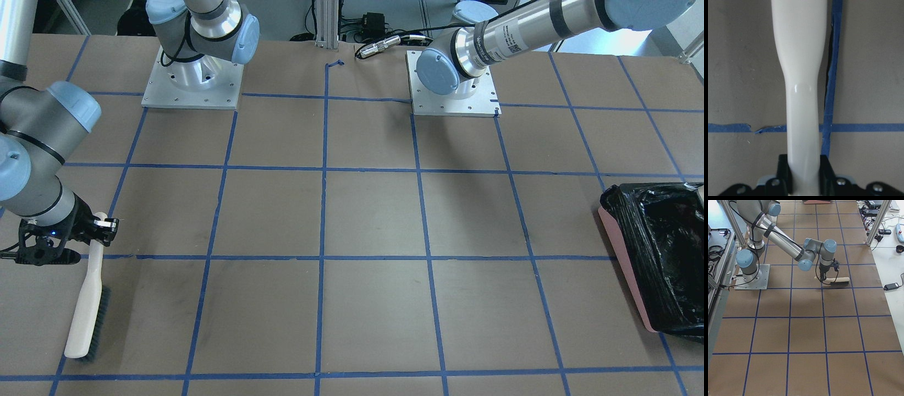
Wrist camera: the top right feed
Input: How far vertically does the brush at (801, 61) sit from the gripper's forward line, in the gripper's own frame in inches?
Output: 3.4 inches up
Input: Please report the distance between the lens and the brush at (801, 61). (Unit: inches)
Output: 5.5 inches
